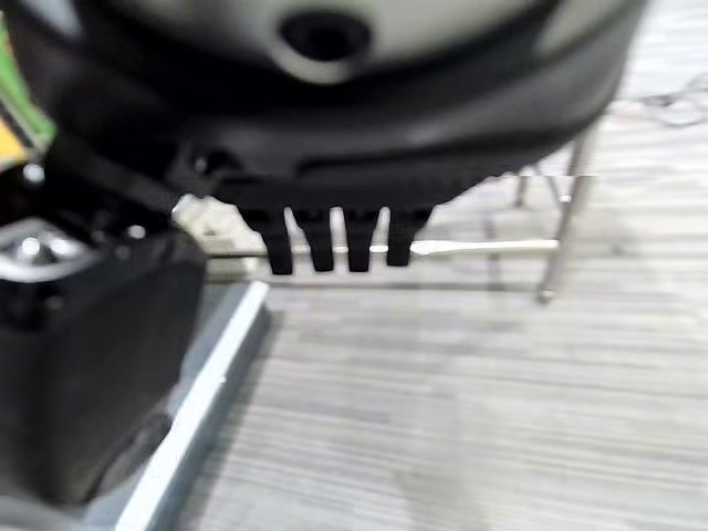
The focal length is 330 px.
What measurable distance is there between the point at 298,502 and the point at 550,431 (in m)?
0.443

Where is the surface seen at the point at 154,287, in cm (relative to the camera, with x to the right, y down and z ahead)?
(-3.9, 0.2, 6.6)

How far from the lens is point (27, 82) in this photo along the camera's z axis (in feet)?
0.160

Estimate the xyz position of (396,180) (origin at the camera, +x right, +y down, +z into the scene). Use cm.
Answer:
(0.8, -1.9, 6.4)

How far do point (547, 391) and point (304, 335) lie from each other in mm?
539

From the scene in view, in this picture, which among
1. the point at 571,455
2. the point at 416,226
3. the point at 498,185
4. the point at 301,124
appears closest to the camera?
the point at 301,124

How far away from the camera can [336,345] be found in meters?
0.800

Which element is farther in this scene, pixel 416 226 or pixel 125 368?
pixel 416 226

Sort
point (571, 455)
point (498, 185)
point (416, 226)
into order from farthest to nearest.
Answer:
1. point (498, 185)
2. point (571, 455)
3. point (416, 226)

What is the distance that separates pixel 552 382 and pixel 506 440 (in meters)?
0.142

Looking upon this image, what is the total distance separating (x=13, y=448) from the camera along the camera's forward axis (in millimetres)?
60

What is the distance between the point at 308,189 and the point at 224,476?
2.478ft

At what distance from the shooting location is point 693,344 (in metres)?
0.576

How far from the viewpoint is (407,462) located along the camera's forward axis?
57.7 cm

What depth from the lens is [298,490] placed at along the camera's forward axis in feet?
1.947

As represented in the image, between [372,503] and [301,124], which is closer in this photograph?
[301,124]

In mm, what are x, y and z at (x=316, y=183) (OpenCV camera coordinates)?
(-7, -19, 65)

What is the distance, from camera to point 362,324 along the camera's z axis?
0.821m

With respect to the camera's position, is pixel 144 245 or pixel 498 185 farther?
pixel 498 185

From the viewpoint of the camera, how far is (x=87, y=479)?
0.073 meters

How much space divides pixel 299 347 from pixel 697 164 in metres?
1.133

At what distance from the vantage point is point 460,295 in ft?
2.610

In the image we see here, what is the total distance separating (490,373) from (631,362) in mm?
235
